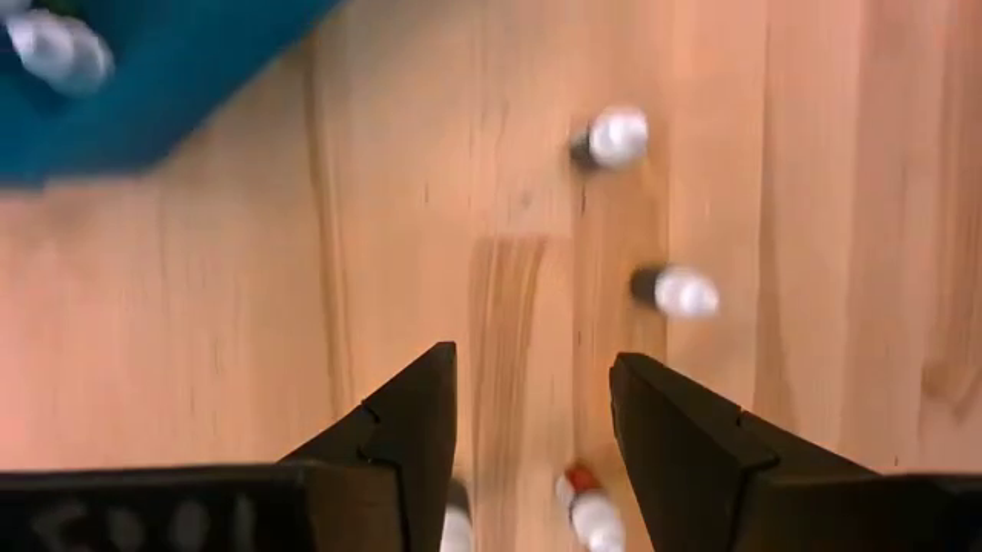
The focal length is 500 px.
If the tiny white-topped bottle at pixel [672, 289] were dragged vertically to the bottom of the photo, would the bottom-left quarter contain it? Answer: no
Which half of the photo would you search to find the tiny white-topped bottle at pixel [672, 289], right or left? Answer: right
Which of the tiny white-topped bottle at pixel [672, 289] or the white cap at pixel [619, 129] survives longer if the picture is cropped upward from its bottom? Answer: the white cap
